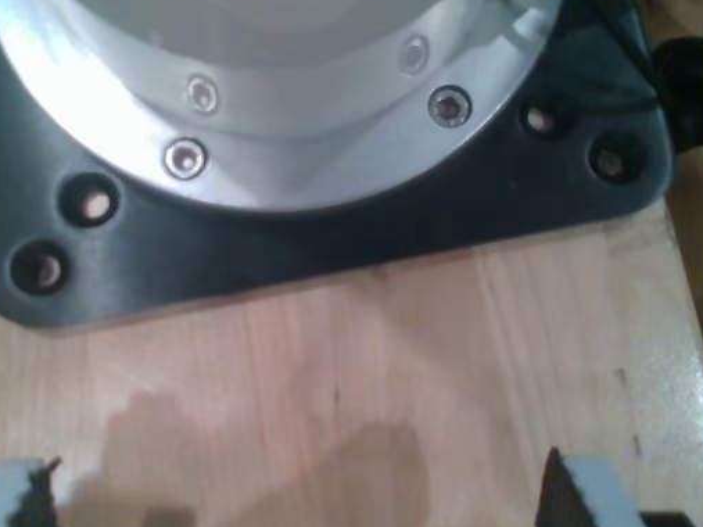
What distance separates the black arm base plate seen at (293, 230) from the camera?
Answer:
Maybe 0.177 m.
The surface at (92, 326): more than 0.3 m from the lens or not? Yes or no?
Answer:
no
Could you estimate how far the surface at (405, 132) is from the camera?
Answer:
Depth: 0.170 m.
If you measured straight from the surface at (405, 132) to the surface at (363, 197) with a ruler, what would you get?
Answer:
That's roughly 0.016 m.
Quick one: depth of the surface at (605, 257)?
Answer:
The surface at (605, 257) sits about 0.184 m away.
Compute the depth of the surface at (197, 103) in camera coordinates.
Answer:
Maybe 0.160 m.
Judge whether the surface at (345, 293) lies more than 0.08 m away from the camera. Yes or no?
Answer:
yes
